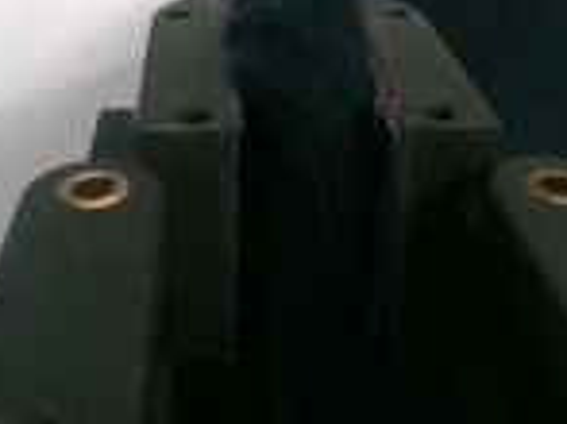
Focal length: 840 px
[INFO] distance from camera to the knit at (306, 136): 8.8 centimetres
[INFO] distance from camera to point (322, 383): 8.9 centimetres
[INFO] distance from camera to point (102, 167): 7.9 centimetres
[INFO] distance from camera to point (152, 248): 6.9 centimetres
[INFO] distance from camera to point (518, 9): 13.5 centimetres
